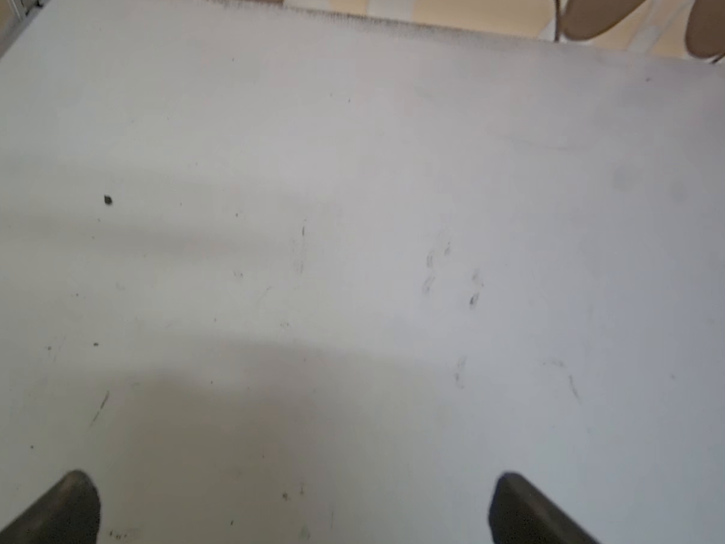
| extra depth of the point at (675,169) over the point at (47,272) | 0.153 m |
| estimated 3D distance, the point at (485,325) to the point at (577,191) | 0.132 m |
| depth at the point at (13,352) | 0.154 m |
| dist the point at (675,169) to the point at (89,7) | 0.469 m |
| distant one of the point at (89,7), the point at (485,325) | the point at (89,7) |
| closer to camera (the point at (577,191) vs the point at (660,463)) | the point at (660,463) |
